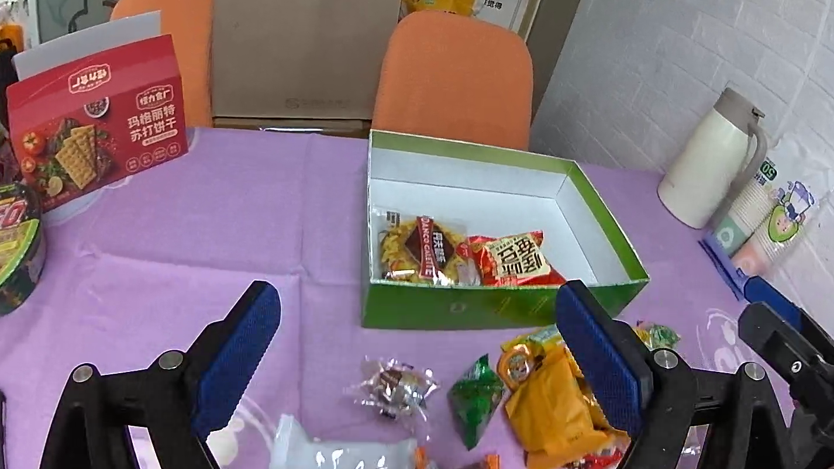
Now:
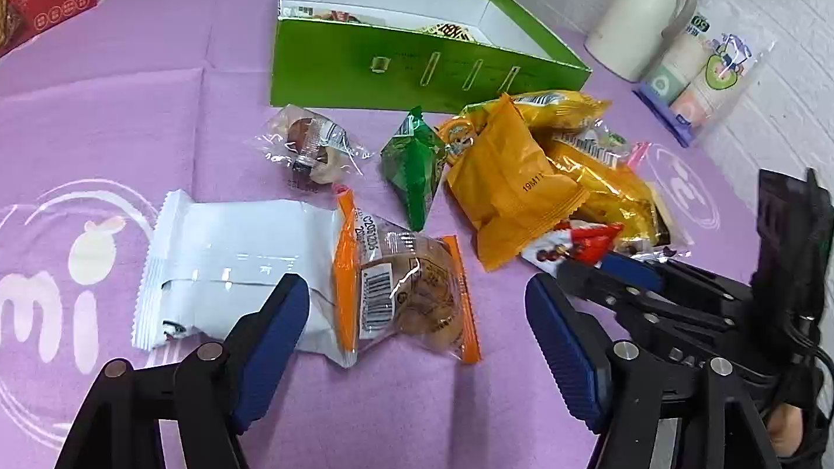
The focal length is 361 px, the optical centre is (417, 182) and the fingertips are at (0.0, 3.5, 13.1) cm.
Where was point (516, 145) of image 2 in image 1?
[565, 405]
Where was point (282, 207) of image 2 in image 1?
[372, 449]
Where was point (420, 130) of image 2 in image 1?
[484, 375]
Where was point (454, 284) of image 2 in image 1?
out of view
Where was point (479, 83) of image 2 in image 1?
[545, 308]
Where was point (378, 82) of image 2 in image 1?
[455, 315]
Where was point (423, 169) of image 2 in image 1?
[482, 412]
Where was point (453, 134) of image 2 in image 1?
[513, 362]
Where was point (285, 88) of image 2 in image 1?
[375, 319]
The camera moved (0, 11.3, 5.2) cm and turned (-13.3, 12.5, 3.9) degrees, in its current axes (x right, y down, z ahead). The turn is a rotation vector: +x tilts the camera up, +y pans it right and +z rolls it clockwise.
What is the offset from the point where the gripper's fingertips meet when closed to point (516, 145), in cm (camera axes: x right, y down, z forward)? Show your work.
Same point in image 1: (565, 405)
Lens distortion: too large to triangulate
Depth: about 18.9 cm
Right of the camera = (x - centre x) * depth / focal length = (516 - 417) * 18.9 / 361 = 5.2 cm
Down from the camera = (y - centre y) * depth / focal length = (145 - 182) * 18.9 / 361 = -1.9 cm
From the fingertips = (right, down, depth) - fingertips = (5.2, -1.9, 18.9) - (0.0, 3.5, 13.1) = (5.2, -5.4, 5.8) cm
Would closing now pinch that exact spot? no
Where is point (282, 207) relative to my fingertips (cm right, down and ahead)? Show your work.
Same point in image 1: (372, 449)
Lens distortion: too large to triangulate
Depth: about 15.1 cm
Right of the camera: about -6.0 cm
Down from the camera: about 1.1 cm
From the fingertips = (right, down, depth) - fingertips = (-6.0, 1.1, 15.1) - (0.0, 3.5, 13.1) = (-6.0, -2.4, 2.0) cm
Would closing now pinch that exact spot? no
